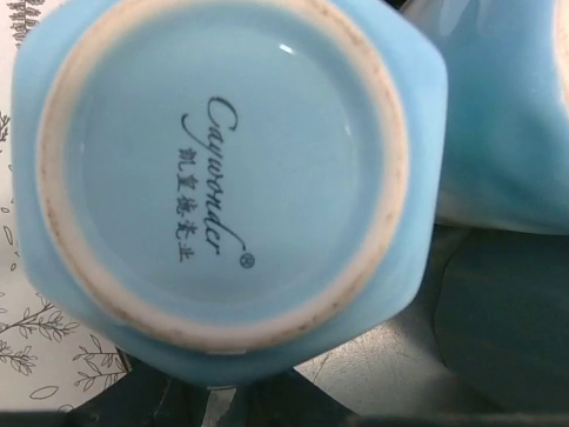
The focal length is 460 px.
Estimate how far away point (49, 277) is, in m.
0.083
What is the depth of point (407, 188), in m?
0.079
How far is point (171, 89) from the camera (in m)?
0.077
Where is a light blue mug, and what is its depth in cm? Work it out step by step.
Location: (227, 155)
Opposite edges: (14, 188), (436, 188)
Apparent size = 436 - 14 = 422 px
Physical size ~ 7.5 cm
Distance from the camera = focal length * physical size / apparent size = 460 * 7.5 / 422 = 8.2 cm
